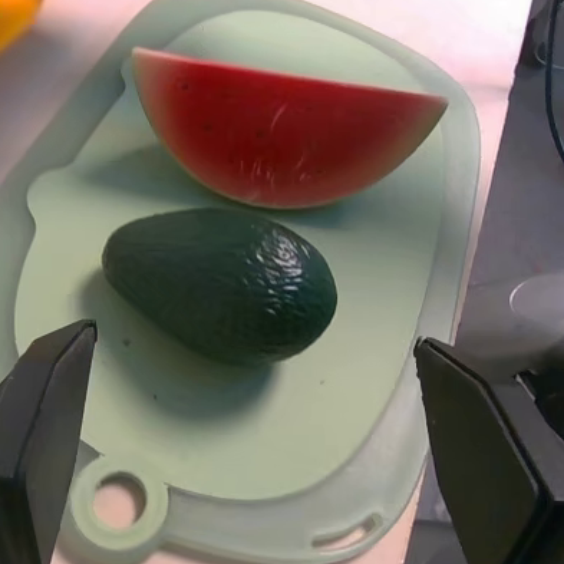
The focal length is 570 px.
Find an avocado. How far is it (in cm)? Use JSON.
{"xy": [227, 280], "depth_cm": 19.8}
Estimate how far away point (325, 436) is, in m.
0.240
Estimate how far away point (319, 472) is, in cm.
23.3
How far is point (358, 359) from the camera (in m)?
0.260
